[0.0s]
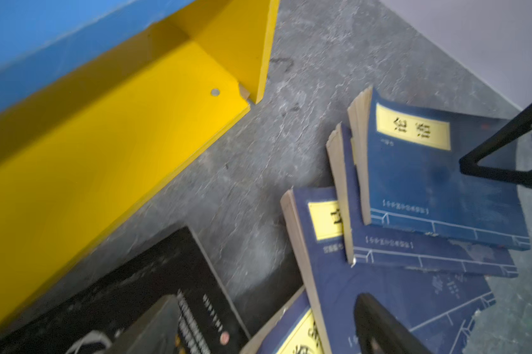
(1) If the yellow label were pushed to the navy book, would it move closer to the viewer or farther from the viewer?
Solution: closer
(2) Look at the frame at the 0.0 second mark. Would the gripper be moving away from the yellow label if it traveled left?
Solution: yes
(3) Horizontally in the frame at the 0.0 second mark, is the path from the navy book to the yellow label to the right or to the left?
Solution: right
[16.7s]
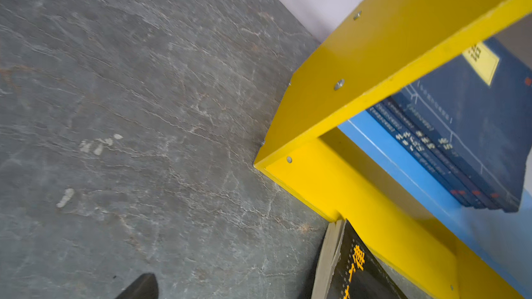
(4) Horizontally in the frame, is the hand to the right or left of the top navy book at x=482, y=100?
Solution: left
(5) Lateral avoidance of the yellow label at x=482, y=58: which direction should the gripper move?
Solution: left
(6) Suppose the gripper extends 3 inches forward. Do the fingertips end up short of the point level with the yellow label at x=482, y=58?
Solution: yes
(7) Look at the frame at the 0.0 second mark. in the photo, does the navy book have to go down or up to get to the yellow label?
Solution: up
